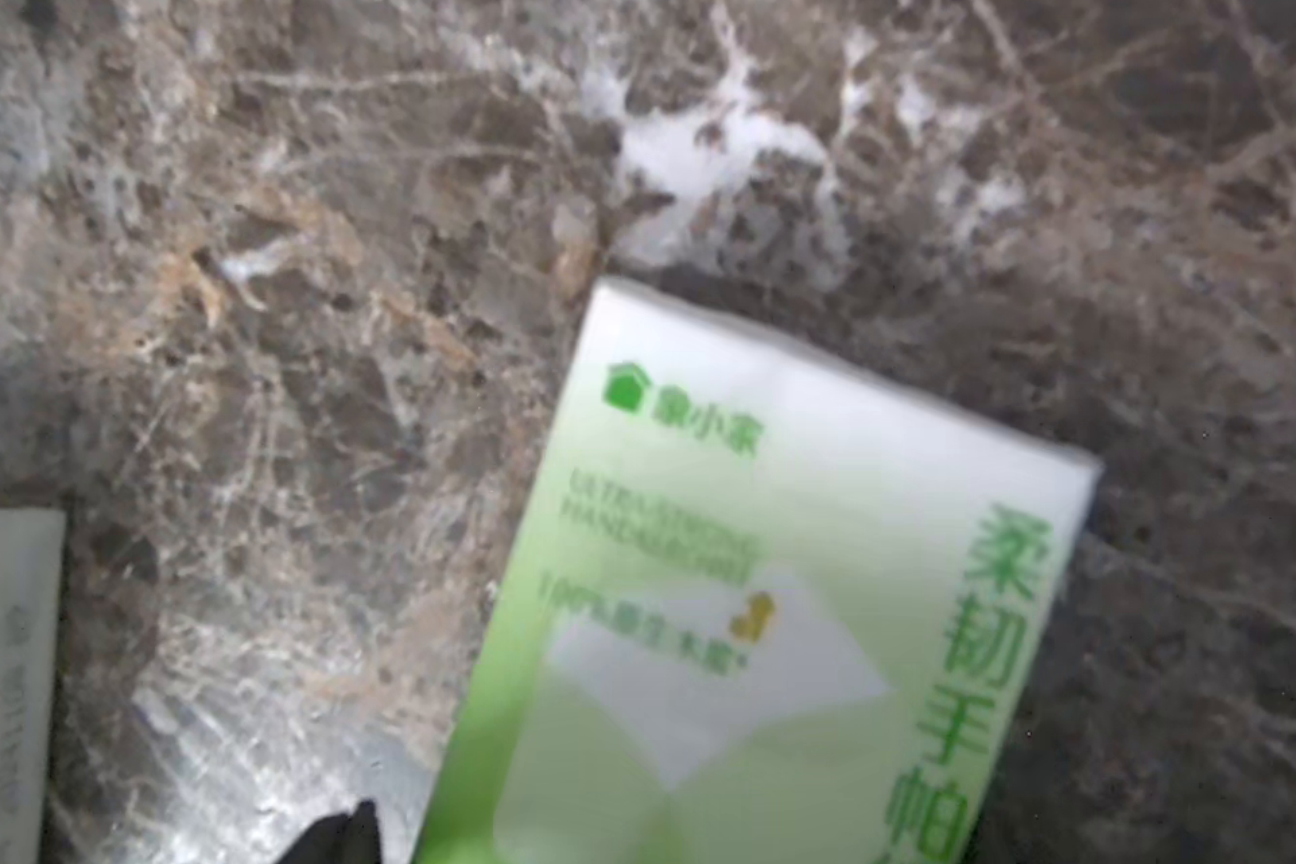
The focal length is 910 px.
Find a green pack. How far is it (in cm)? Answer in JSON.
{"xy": [787, 564], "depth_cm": 8.0}
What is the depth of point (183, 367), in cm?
12.3
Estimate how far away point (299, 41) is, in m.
0.125
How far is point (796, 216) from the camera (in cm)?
11.9
